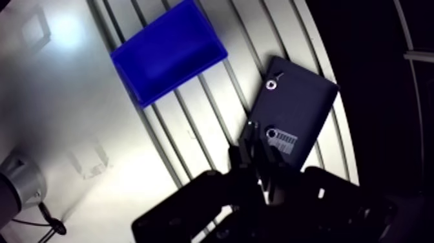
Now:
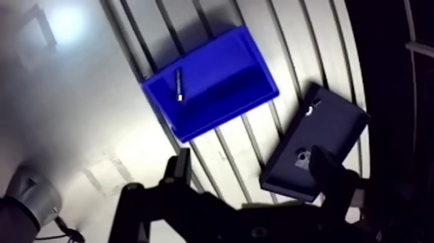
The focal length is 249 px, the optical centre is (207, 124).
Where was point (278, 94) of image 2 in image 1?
[227, 55]
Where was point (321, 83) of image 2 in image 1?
[282, 56]
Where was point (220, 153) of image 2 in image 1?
[189, 132]
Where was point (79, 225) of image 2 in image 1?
[64, 216]
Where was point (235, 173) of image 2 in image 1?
[205, 155]
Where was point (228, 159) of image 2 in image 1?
[198, 139]
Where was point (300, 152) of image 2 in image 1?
[268, 129]
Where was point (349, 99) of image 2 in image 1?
[315, 72]
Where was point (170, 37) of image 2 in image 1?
[140, 23]
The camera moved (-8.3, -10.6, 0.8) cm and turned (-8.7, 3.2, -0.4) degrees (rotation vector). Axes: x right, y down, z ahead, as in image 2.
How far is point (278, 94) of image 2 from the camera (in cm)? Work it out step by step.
Same point in image 1: (227, 55)
Lens distortion: small
Corrected for the turn = (227, 55) rotated by (8.7, -3.2, 0.4) degrees = (214, 13)
Disparity in y = 13 − 94 = -81 px
Pixels from centre = 13 − 124 = -111 px
Depth = (focal length × move down − pixels from centre × move ahead) / disparity = (249 × (-10.6) − (-111) × 0.8) / (-81) = (-2639.4 − (-88.8)) / (-81) = -2550.6 / (-81) = 31.5 cm
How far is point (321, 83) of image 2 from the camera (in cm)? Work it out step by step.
Same point in image 1: (282, 56)
Lens distortion: too large to triangulate
Estimated depth ≈ 37.7 cm
